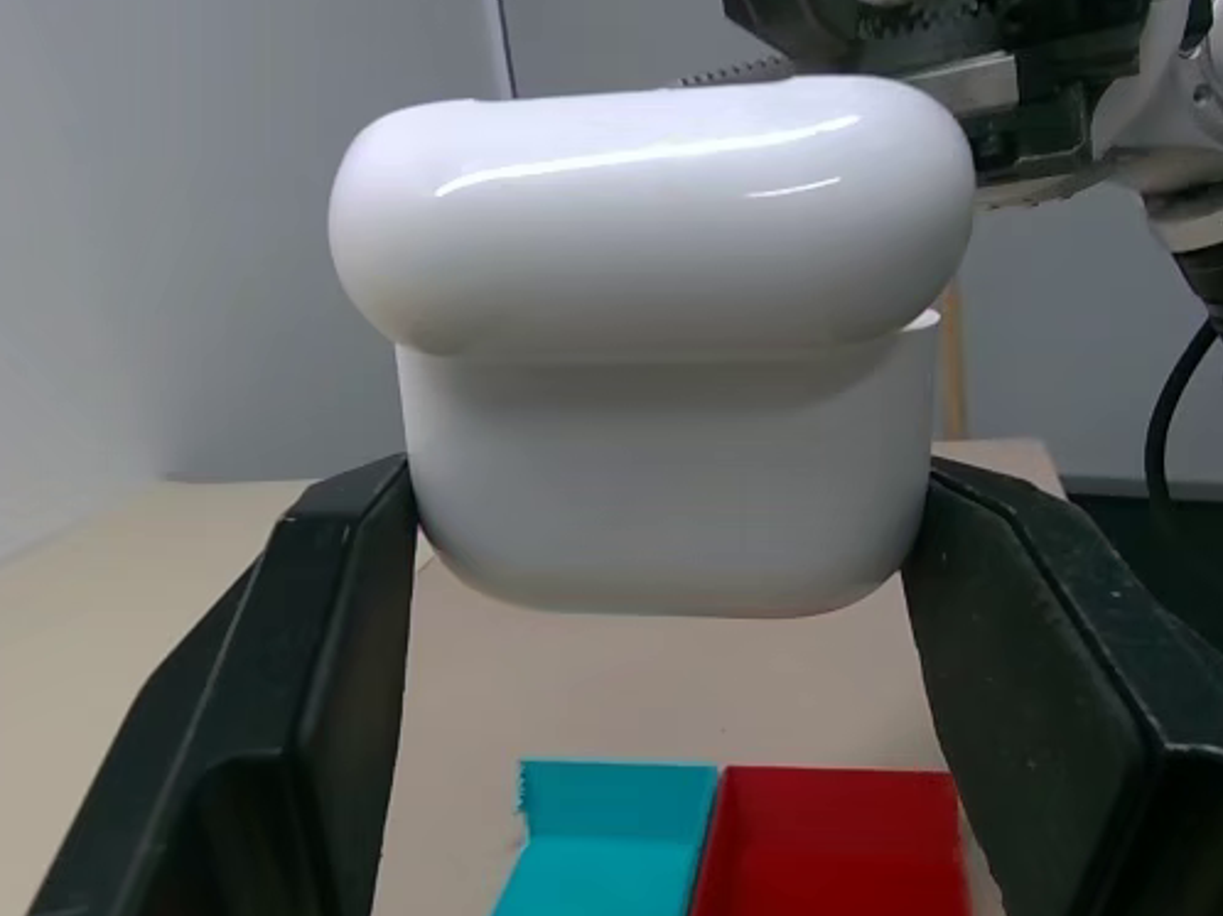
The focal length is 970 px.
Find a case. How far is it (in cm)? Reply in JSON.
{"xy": [661, 337], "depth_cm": 7.3}
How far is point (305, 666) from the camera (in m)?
0.064
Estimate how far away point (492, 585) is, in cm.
9.4
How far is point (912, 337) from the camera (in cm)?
8.0
